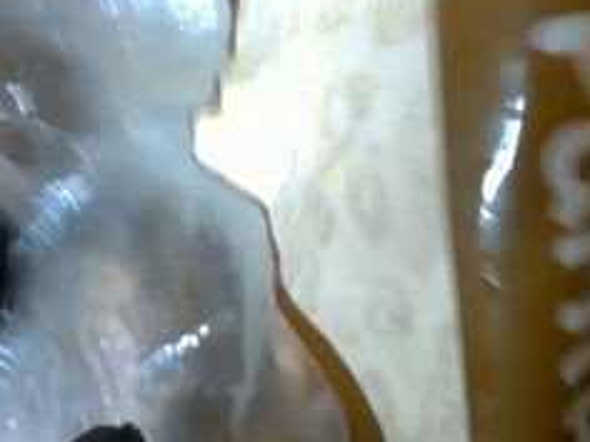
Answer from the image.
Calculate the distance from point column 163, row 6 to point column 3, row 113. Give it in inches.
Roughly 1.8 in
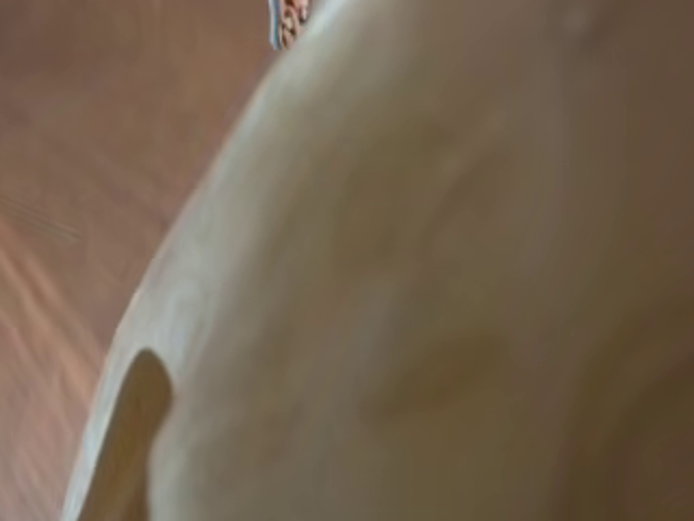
Calculate the distance from point column 246, row 11 to point column 87, row 276. Give it in inches.
Roughly 7.1 in
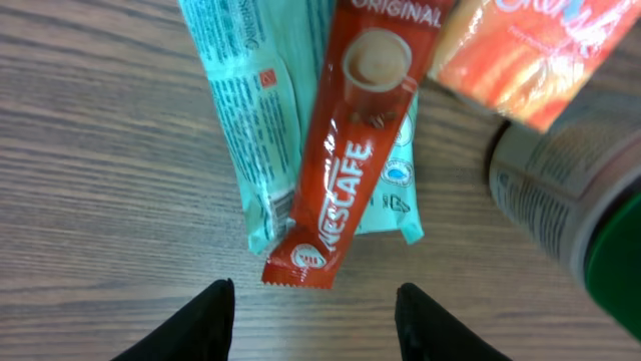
Calculate the distance from point column 520, row 272 to point column 532, row 76. Give it in inches.
Roughly 4.8 in
